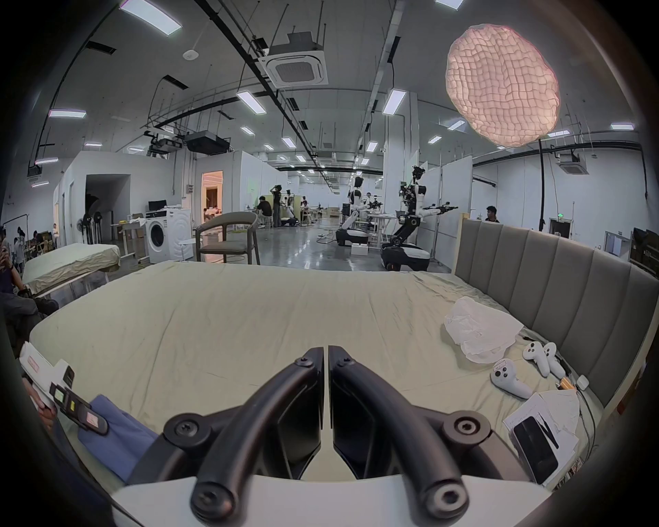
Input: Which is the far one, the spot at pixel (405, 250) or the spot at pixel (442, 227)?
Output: The spot at pixel (442, 227).
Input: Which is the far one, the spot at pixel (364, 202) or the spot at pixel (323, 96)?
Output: The spot at pixel (323, 96).
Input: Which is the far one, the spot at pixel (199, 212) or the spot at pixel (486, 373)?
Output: The spot at pixel (199, 212).
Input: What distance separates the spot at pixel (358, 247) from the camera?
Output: 3.53 meters.
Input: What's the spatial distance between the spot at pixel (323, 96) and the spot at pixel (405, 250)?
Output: 6.20 meters.
